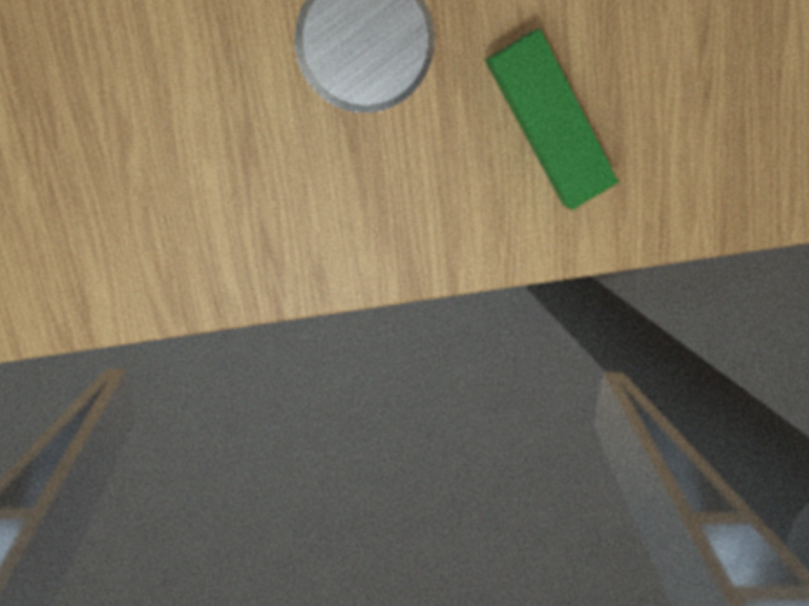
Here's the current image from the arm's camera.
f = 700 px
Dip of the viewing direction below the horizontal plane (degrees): 71°
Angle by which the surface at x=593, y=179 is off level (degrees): 0°
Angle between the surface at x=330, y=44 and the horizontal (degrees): 0°
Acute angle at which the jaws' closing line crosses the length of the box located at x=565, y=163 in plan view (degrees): 58°
